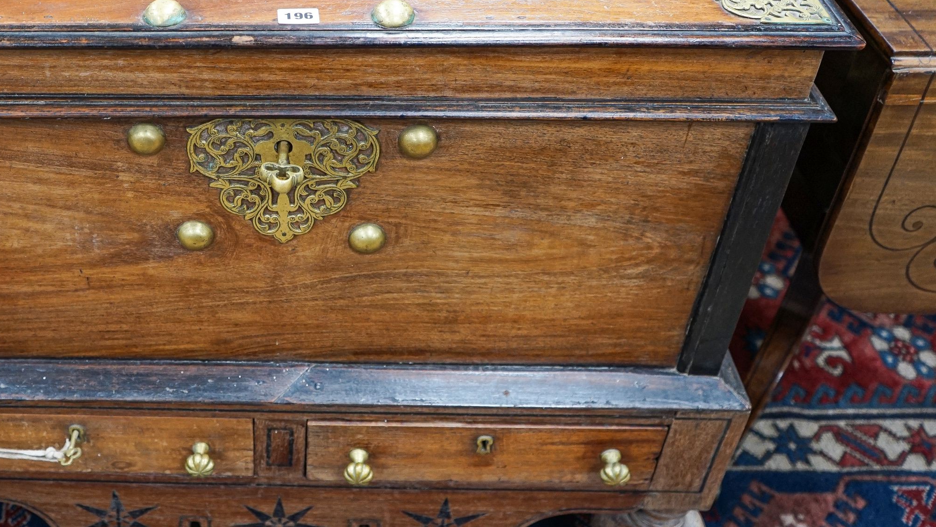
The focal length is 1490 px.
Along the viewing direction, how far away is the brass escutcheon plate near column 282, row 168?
1.43 metres
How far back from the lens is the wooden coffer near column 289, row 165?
1.43 metres
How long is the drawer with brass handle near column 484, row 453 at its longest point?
0.38 metres
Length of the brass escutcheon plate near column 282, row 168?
0.18 metres
